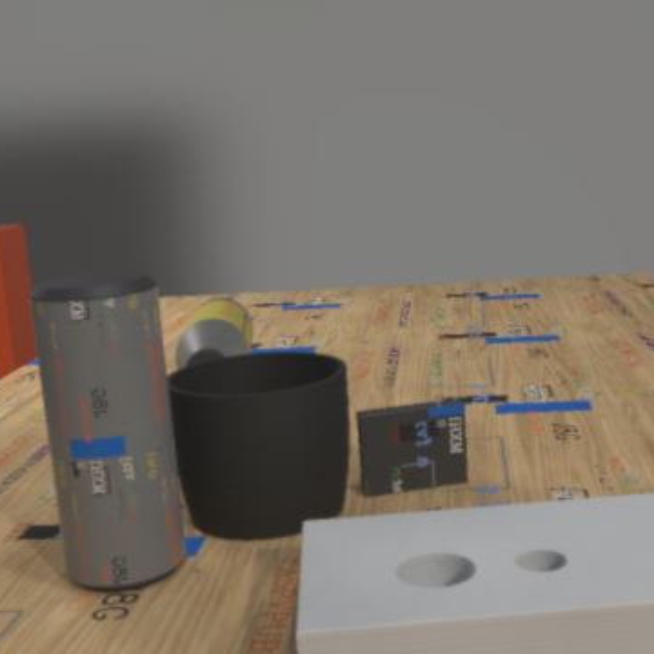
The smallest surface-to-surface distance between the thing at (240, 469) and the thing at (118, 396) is 0.6 in.
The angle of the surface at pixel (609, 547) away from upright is 90 degrees.
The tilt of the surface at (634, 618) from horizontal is 90 degrees.
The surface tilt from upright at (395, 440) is 0 degrees.
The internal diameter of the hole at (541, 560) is 0.8 in.
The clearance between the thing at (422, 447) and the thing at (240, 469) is 0.2 in.
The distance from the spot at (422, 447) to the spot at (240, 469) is 4.2 in.
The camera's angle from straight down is 79 degrees.
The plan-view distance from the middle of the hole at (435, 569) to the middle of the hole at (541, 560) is 1.5 in.
